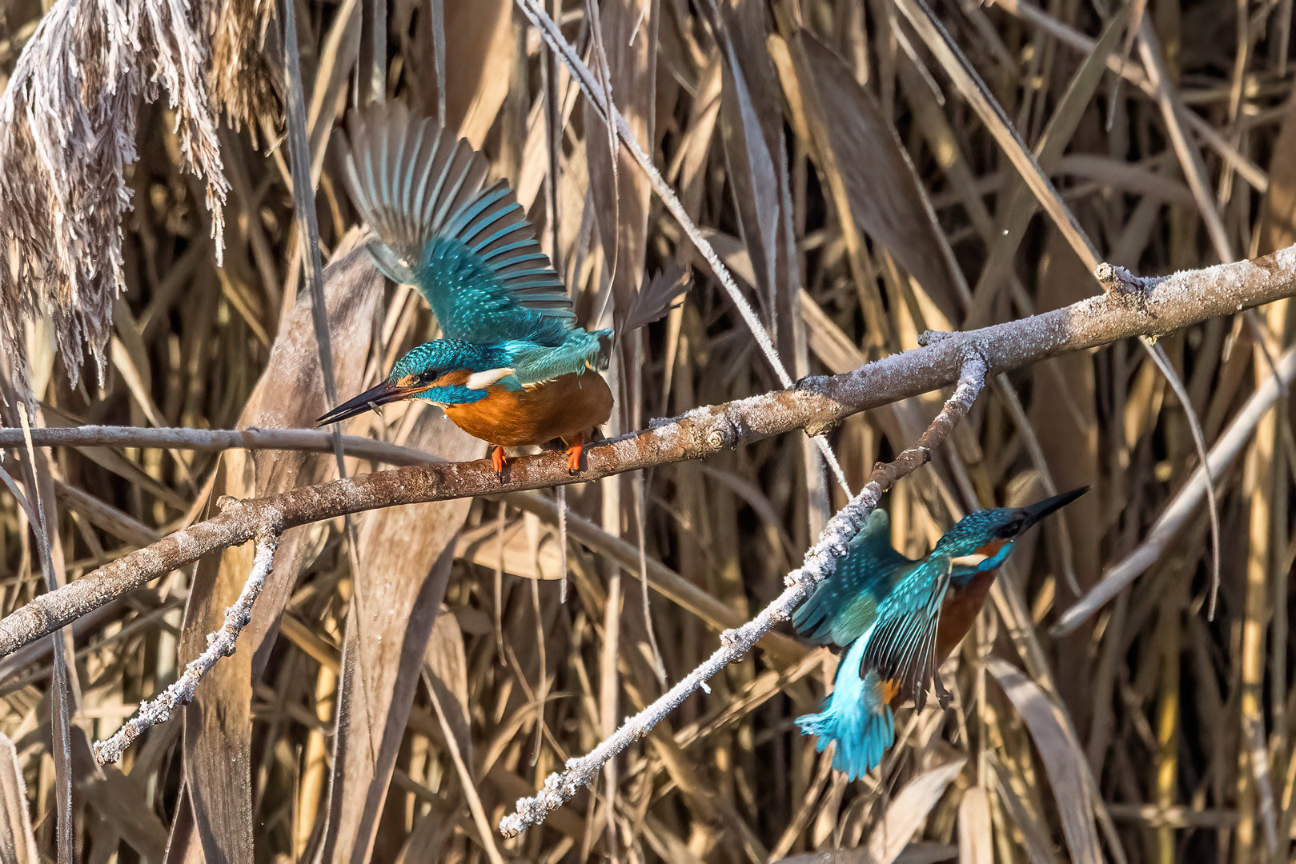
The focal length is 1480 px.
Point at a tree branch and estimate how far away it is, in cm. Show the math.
Position in the image: (768, 617)
Endpoints: (507, 834), (985, 372)
Size in pixels = sqrt((985 - 507)^2 + (834 - 372)^2) = 665 px
True size ≈ 20.5 cm
Distance from the camera = focal length * true size / size in pixels = 1480 * 20.5 / 665 = 45.6 cm
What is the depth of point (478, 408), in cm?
56.0
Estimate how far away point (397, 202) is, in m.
0.630
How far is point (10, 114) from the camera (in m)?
0.522
